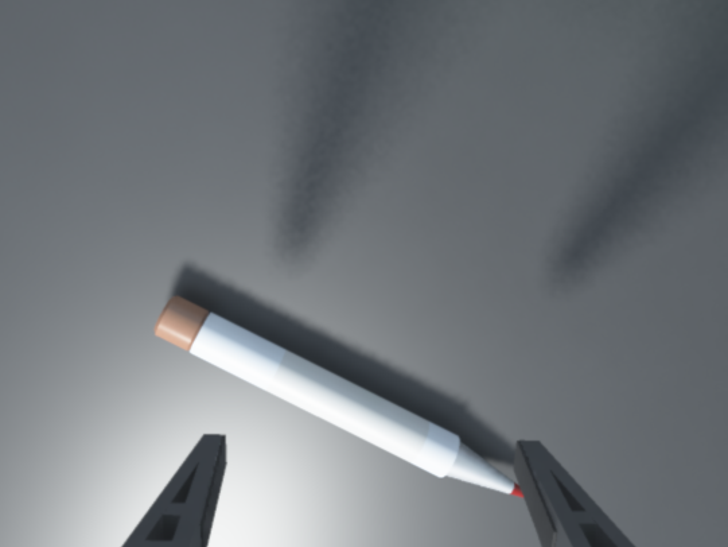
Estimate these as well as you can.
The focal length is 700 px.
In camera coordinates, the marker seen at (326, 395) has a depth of 0.191 metres.
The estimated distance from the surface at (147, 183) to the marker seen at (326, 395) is 0.075 metres.
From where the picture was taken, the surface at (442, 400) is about 0.203 metres away.
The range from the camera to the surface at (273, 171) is 0.186 metres.
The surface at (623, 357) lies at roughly 0.198 metres from the camera.
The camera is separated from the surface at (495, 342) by 0.198 metres.
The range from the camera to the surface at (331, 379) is 0.193 metres.
